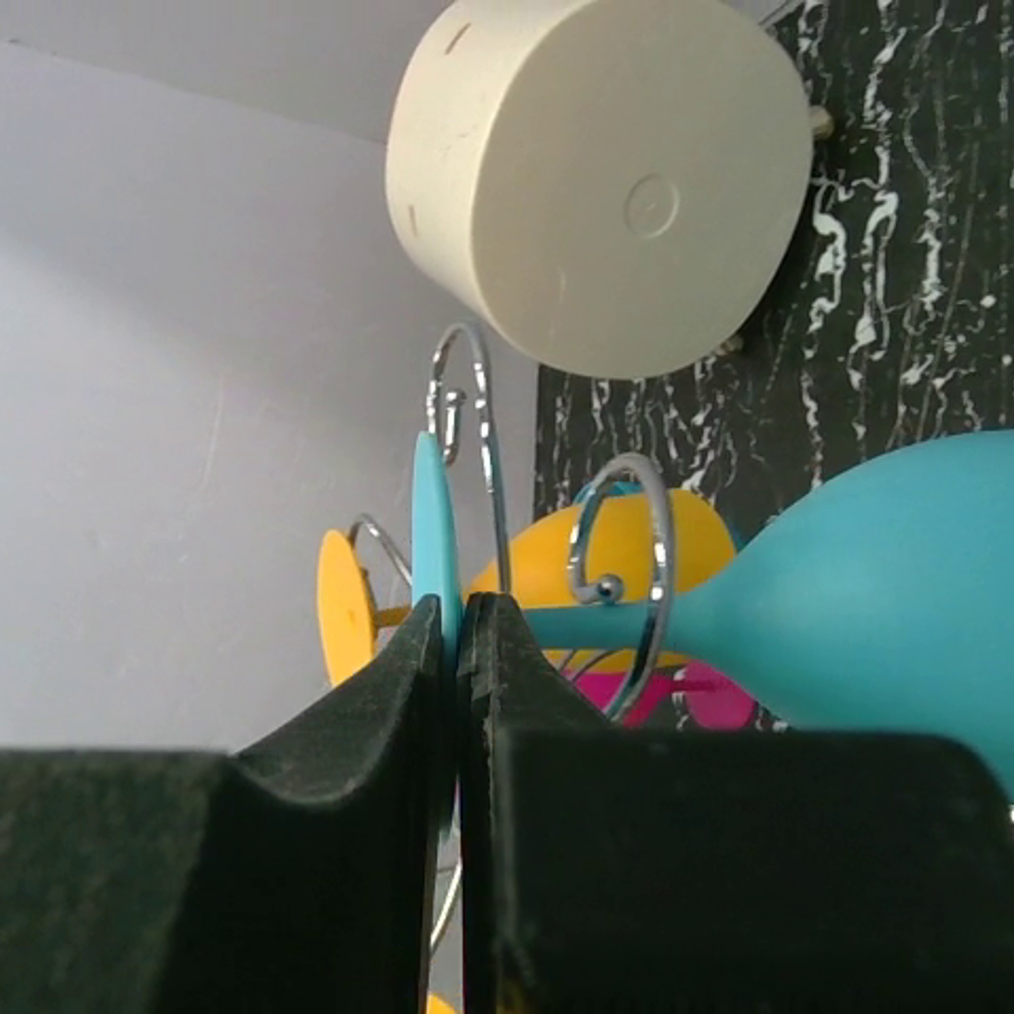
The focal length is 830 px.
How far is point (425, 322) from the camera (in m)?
0.868
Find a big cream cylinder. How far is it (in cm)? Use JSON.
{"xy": [601, 157], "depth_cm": 47.4}
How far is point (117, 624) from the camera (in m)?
0.728
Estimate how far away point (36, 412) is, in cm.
70.3
